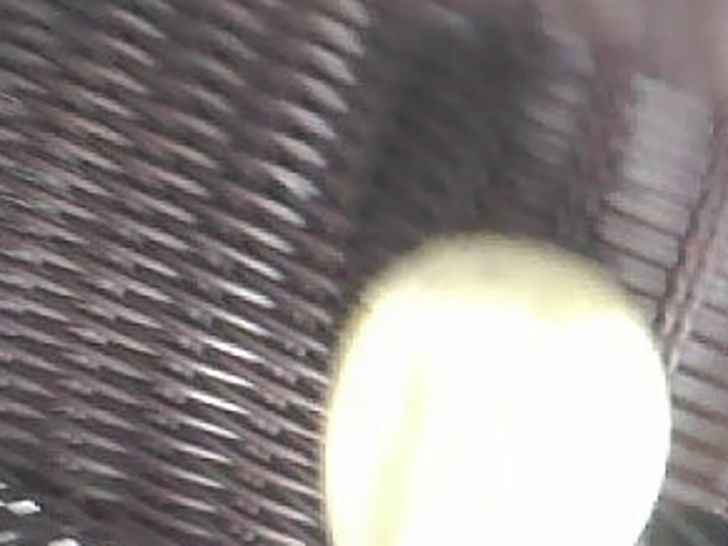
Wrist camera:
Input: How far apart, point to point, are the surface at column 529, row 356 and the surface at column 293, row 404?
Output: 41 millimetres
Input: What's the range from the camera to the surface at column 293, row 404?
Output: 222 millimetres
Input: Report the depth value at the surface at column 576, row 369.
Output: 212 millimetres
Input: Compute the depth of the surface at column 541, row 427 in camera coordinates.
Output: 213 millimetres
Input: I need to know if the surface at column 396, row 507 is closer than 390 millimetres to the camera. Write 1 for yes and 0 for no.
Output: 1
